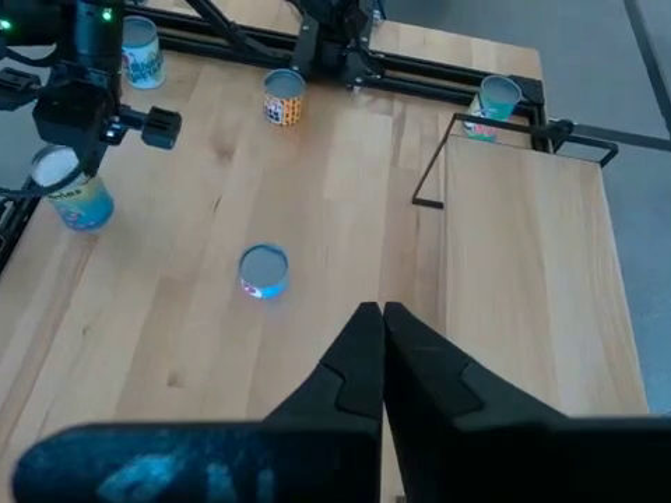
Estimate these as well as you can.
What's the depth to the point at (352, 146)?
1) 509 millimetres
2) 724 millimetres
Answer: 2)
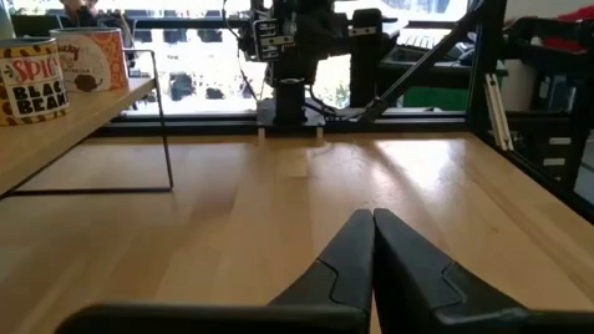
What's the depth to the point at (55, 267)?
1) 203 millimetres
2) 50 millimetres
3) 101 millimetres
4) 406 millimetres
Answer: 4)
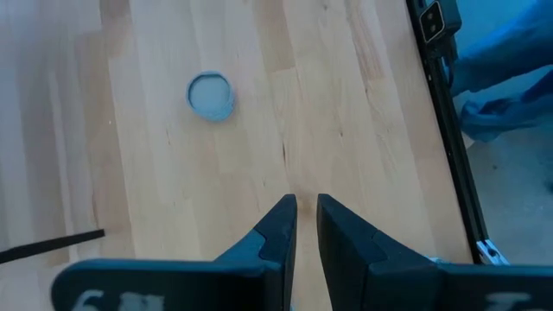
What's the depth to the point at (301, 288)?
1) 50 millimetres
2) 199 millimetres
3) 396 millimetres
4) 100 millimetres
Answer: 3)
